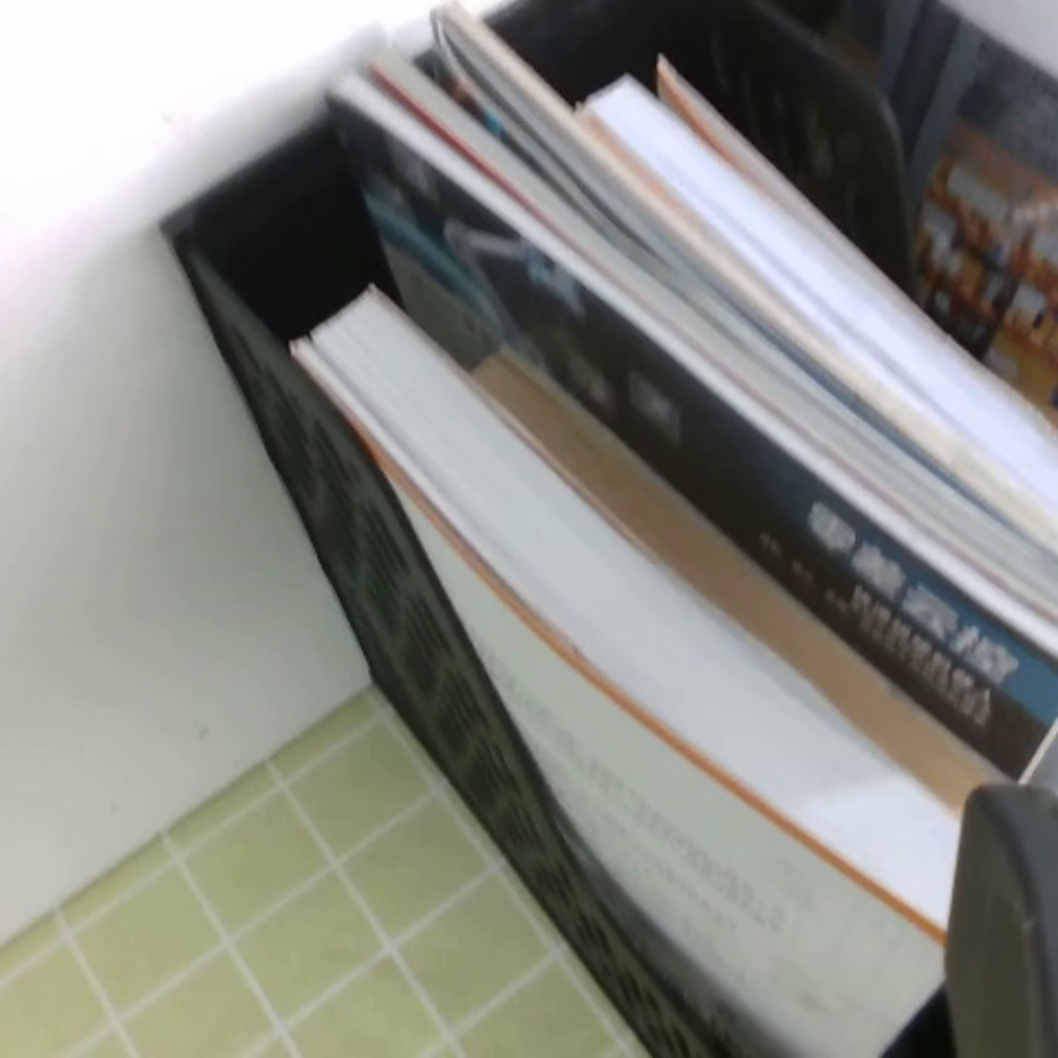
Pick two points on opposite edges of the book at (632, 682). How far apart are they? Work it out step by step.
Actual size ~ 18.3 cm
Endpoints: (313, 332), (923, 1000)
Size in the image = sqrt((923 - 313)**2 + (1000 - 332)**2) = 905 px
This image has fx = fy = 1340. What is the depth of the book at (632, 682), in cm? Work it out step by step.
Depth = focal length * actual size / size in the image = 1340 * 18.3 / 905 = 27.1 cm
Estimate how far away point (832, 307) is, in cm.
27.0
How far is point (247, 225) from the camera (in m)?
0.316
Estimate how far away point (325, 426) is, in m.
0.298
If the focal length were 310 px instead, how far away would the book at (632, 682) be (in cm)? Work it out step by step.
Depth = focal length * actual size / size in the image = 310 * 18.3 / 905 = 6.3 cm
